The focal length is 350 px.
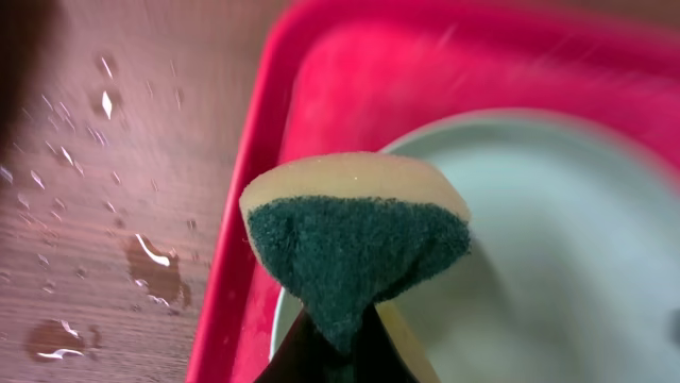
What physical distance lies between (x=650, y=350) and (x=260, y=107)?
192mm

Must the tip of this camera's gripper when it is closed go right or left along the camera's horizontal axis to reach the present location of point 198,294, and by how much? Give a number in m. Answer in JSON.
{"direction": "left", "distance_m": 0.060}

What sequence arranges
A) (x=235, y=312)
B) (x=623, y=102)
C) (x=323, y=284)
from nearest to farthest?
(x=323, y=284), (x=235, y=312), (x=623, y=102)

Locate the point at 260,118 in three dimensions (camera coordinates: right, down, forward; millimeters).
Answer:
(-33, -30, 142)

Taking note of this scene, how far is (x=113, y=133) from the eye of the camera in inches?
6.03

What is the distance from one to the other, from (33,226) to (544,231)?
22.0 cm

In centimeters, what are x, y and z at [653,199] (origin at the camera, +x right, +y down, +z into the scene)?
(13.5, 0.3, 14.7)

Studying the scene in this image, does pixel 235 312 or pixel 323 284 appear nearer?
pixel 323 284

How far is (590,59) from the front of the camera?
15.9cm

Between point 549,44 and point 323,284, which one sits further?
point 549,44

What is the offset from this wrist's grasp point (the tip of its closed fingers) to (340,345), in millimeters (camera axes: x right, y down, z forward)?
(1, 0, -20)

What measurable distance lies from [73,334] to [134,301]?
0.027 m

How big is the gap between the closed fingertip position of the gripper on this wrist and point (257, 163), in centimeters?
7.4

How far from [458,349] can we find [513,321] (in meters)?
0.027

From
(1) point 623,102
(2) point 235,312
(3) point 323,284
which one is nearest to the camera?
(3) point 323,284

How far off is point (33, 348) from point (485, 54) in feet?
0.769

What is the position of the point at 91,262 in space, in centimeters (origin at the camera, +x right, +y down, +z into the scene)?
(-10.6, 3.0, 14.6)

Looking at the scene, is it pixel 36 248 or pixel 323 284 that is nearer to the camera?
pixel 323 284

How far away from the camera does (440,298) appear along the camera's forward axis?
14.5cm

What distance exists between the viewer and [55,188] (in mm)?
149

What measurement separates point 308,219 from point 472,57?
0.433 feet

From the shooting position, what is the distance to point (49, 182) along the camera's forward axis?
0.149 metres

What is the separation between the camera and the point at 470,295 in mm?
146

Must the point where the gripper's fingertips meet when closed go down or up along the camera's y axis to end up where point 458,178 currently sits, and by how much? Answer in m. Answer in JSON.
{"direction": "up", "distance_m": 0.040}

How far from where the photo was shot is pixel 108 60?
0.158 m

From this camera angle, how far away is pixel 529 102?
16.1 cm

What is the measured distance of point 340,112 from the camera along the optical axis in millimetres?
157
